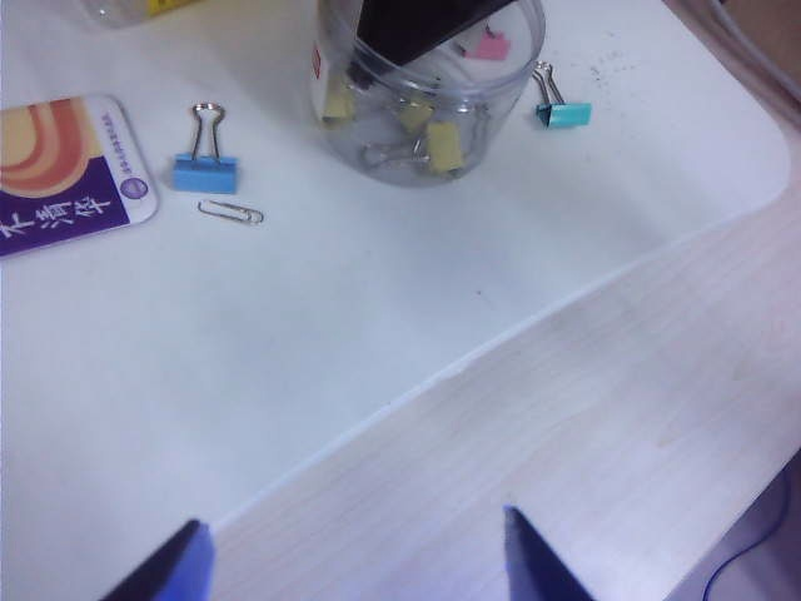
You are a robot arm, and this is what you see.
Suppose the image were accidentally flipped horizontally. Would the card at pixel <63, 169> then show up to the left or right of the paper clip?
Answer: right
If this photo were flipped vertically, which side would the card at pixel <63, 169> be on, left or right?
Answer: left
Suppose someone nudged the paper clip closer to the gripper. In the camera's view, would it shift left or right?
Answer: right
